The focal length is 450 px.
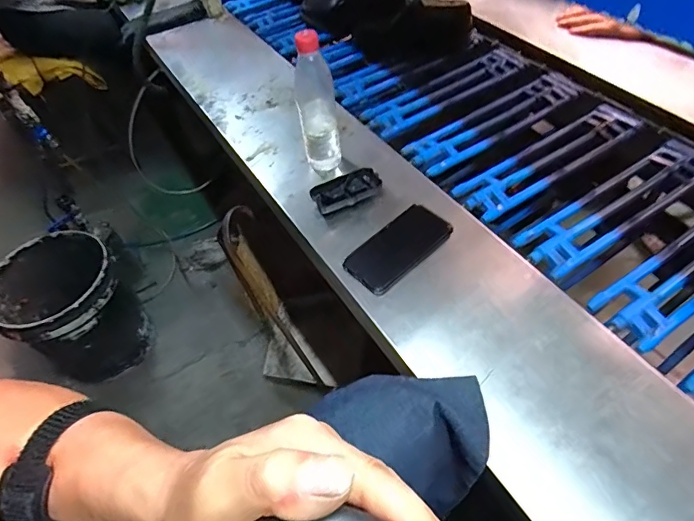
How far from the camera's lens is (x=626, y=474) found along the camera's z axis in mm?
465

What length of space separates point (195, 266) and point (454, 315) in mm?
1282

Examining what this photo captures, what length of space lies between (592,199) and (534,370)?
1.216ft

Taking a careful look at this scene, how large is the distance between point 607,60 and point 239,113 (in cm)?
83.4

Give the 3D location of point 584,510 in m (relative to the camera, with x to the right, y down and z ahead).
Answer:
(0.238, 0.250, 0.450)

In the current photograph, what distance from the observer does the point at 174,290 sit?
5.288 feet

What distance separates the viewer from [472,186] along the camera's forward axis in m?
0.791

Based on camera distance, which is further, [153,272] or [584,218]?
[153,272]

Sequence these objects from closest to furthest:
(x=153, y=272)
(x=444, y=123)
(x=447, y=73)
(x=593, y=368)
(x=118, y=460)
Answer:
(x=118, y=460), (x=593, y=368), (x=444, y=123), (x=447, y=73), (x=153, y=272)

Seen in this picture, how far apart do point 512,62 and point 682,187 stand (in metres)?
0.474

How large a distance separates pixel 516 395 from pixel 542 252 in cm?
26.2

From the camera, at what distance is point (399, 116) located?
0.942m

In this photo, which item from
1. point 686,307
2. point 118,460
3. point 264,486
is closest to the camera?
point 264,486

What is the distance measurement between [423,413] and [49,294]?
127.1cm

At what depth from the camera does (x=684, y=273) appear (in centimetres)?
65.1

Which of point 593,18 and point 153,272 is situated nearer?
point 593,18

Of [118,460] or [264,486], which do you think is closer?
[264,486]

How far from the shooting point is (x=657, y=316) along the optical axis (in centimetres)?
61.0

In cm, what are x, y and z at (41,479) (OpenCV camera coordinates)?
(-17.0, 12.2, 24.9)

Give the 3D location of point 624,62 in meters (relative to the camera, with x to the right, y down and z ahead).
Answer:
(0.621, -0.444, 1.005)

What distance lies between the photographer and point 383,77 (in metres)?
1.042

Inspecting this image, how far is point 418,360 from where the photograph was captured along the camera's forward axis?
1.822 ft

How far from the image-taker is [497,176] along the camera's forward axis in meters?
0.809
